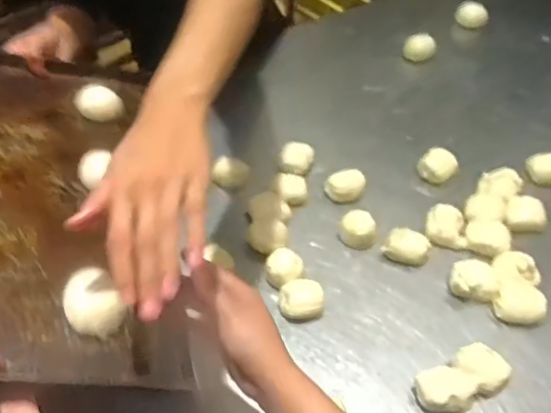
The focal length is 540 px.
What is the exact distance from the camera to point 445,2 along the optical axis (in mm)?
1350

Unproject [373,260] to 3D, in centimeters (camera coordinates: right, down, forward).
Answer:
(14.1, 8.3, 85.2)

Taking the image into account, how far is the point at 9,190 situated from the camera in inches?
21.94

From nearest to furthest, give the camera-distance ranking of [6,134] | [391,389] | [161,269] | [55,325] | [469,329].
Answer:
[161,269] → [55,325] → [6,134] → [391,389] → [469,329]

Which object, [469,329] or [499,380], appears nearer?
[499,380]

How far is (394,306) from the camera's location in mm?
793

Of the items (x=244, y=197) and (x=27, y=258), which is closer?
(x=27, y=258)

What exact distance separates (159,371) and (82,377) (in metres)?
0.065

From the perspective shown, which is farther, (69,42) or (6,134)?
(69,42)

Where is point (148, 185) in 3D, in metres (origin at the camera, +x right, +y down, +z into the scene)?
(-0.097, -0.015, 0.394)

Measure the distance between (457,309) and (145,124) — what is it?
21.79 inches

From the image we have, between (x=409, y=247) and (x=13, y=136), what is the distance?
0.570 metres

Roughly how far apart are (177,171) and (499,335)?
1.809 feet

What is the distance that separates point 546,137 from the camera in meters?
1.200

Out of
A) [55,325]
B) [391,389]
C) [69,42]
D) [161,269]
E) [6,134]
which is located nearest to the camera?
[161,269]

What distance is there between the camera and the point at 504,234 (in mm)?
887

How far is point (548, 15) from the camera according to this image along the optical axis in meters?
1.593

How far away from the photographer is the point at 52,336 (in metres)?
0.437

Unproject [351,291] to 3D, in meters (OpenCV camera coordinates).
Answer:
(0.102, 0.124, 0.797)

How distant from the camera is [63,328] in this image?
448 mm

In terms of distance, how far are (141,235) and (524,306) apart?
59.5 cm

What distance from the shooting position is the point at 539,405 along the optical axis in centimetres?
71.6

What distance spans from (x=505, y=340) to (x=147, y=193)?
1.867 feet
